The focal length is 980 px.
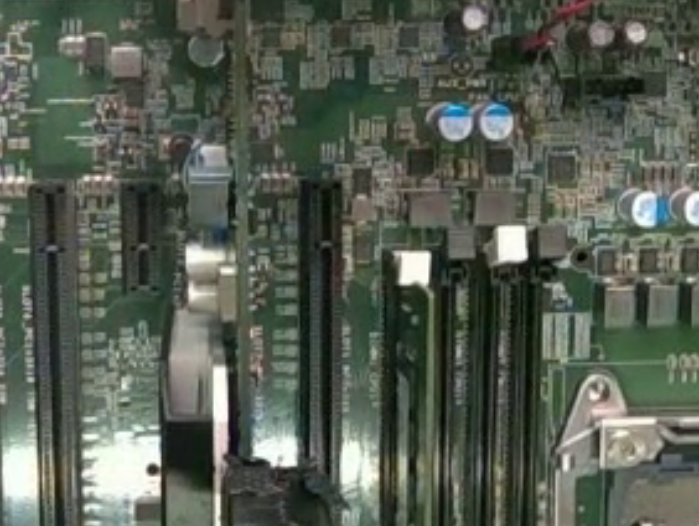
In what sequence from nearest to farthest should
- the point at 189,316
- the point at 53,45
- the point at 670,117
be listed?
the point at 189,316 → the point at 53,45 → the point at 670,117

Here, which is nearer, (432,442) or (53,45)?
(53,45)

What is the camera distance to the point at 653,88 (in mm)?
234

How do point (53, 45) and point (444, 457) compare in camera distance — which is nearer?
point (53, 45)

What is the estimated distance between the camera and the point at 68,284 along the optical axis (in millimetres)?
221

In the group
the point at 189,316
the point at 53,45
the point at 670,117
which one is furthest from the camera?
the point at 670,117

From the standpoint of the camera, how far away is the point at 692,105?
0.238 metres

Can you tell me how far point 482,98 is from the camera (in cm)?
22.9

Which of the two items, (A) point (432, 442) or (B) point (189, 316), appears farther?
(A) point (432, 442)

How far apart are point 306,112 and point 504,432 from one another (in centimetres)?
9.0

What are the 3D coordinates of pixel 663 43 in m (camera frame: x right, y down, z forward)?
(0.073, -0.052, 0.235)

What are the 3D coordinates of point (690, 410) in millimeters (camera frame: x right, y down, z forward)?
(81, 35, 250)

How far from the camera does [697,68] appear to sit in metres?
0.237

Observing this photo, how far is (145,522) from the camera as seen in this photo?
23.4 centimetres

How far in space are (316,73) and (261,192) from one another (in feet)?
0.099

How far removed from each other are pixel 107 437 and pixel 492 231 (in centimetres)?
10.1

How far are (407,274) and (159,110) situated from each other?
67mm

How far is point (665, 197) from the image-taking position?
0.240 m

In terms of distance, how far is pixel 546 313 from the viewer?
24.1cm

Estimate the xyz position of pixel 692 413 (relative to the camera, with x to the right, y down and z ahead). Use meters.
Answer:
(0.082, 0.036, 0.250)

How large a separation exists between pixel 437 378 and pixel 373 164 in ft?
0.172

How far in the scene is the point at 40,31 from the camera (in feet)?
0.694

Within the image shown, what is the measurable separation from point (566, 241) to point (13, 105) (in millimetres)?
127
